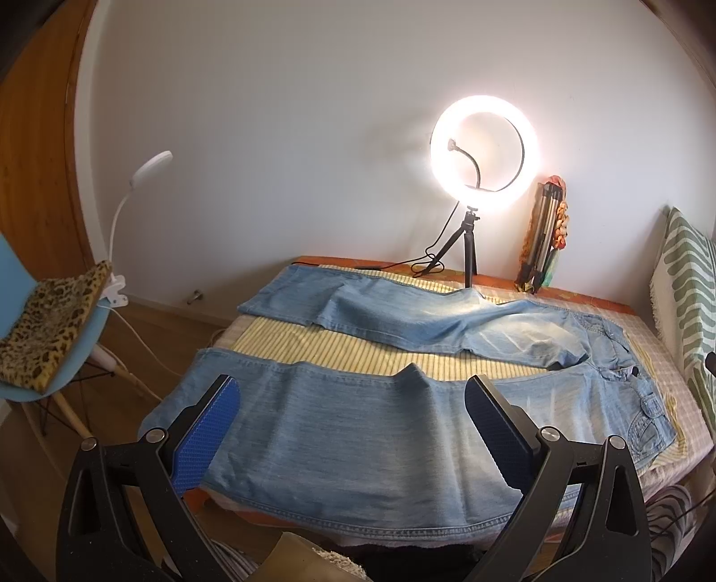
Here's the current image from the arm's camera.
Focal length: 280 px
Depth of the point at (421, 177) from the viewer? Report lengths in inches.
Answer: 25.2 inches.
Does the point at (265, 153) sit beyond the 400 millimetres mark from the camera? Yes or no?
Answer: Yes.
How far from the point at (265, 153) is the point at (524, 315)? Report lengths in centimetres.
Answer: 79.0 centimetres.
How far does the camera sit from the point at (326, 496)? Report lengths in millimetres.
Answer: 241 millimetres.
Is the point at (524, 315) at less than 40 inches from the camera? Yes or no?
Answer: Yes.
